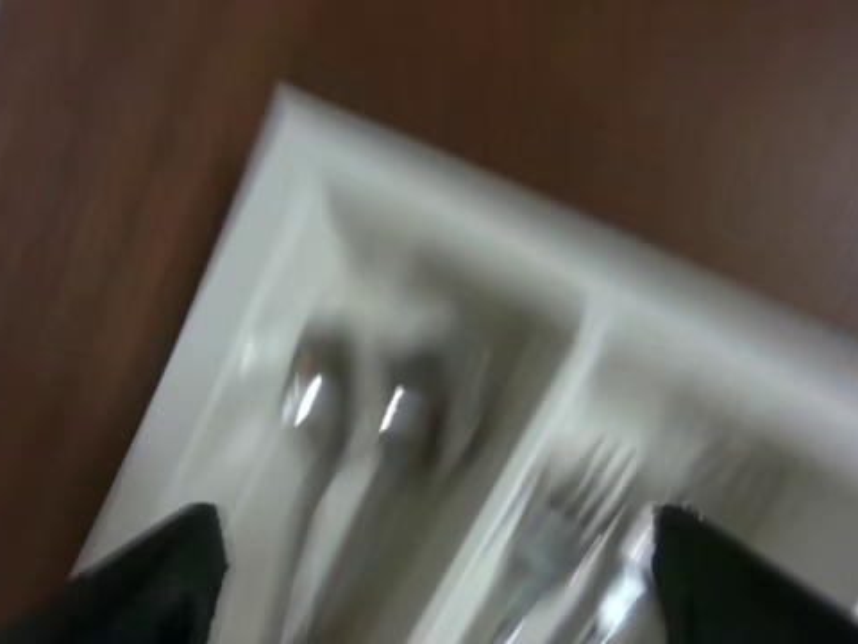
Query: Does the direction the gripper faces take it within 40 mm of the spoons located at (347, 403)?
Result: Nope
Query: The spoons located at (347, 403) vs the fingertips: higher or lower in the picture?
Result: Higher
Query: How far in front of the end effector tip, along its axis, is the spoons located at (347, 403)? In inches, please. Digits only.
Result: 5.0
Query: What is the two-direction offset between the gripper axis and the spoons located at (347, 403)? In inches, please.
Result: left by 1.4, down by 2.2
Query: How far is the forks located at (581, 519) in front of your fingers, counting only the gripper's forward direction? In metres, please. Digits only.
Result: 0.097
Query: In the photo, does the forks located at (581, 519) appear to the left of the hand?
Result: Nope
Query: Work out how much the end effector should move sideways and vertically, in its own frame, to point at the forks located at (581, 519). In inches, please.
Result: right by 2.2, down by 3.5
